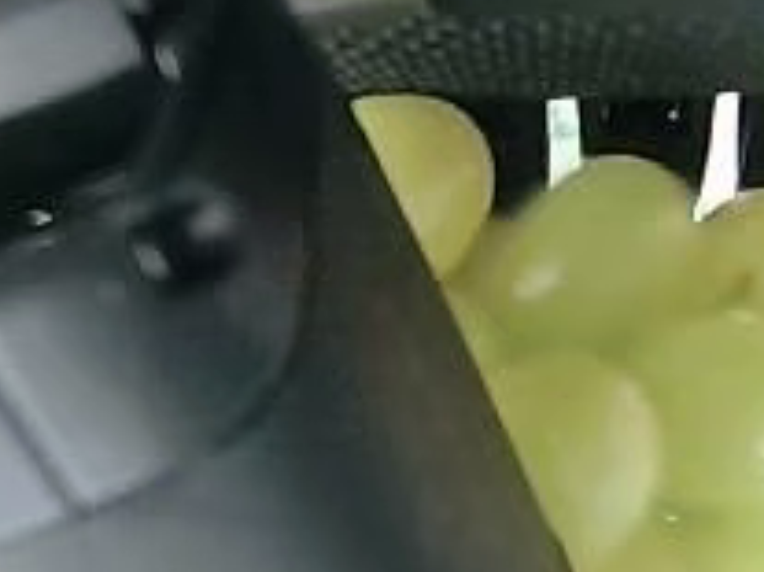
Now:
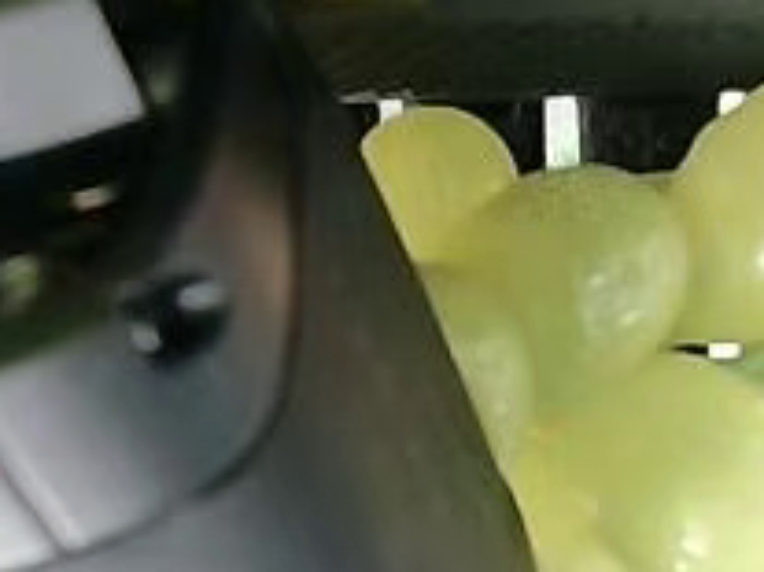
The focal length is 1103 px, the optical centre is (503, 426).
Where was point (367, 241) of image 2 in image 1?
on the gripper
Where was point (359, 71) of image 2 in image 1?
on the gripper
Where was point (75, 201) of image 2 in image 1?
moved
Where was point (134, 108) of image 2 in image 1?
moved
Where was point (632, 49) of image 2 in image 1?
on the gripper
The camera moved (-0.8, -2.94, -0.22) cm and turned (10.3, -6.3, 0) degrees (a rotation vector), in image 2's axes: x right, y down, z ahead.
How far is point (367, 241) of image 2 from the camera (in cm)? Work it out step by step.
Same point in image 1: it moves with the camera, so can't triangulate
Estimated depth ≈ 6.2 cm
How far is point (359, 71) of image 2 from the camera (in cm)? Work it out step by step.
Same point in image 1: it moves with the camera, so can't triangulate
Estimated depth ≈ 7.8 cm
